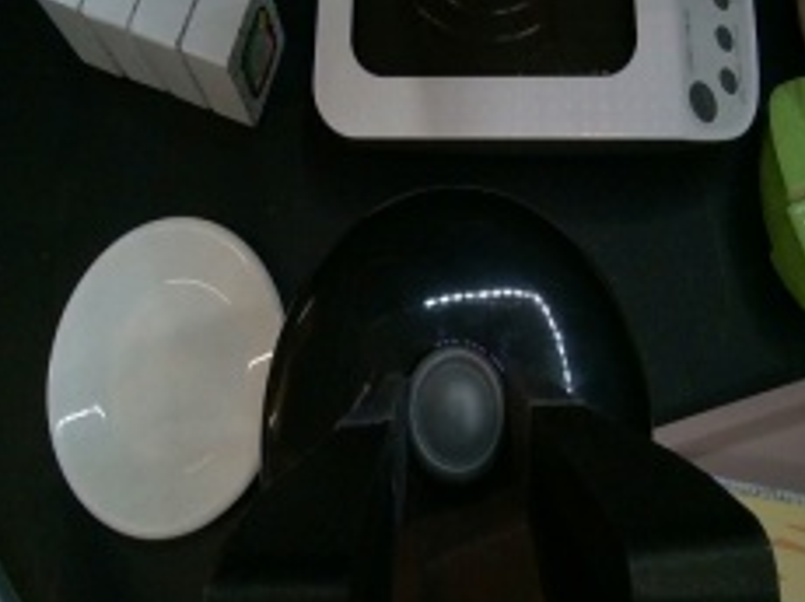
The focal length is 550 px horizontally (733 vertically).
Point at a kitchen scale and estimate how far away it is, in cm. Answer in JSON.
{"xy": [523, 12], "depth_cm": 22.7}
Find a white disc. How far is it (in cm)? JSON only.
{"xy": [176, 376], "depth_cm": 23.6}
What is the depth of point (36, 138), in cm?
26.8
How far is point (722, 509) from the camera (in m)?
0.077
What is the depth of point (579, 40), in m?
0.223
